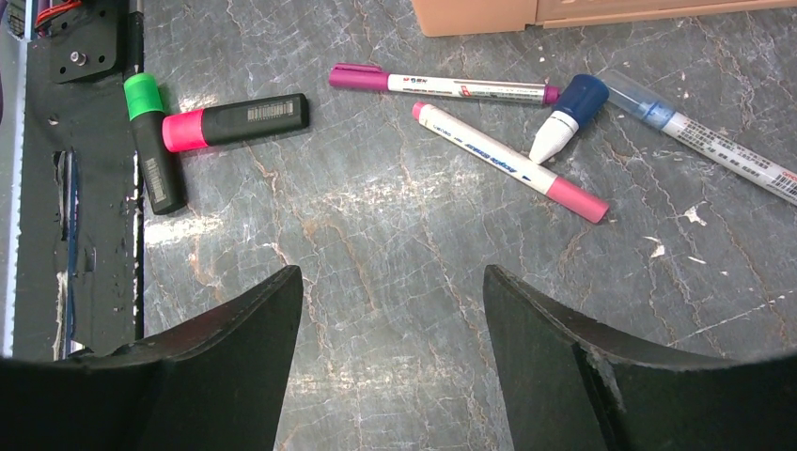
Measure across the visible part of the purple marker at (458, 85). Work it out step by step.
Physical span ≈ 14.0 cm
Opposite edges: (330, 74), (559, 94)
Span in the image = √((559 - 330)² + (94 - 74)²) = 230 px
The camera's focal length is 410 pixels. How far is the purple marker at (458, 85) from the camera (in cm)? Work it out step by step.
Distance from the camera = focal length × physical span / span in the image = 410 × 14.0 / 230 = 25.0 cm
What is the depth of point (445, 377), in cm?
22.9
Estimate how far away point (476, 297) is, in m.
0.230
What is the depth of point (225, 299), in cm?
27.3
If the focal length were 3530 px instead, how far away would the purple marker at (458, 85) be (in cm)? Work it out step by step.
Distance from the camera = focal length × physical span / span in the image = 3530 × 14.0 / 230 = 214.9 cm
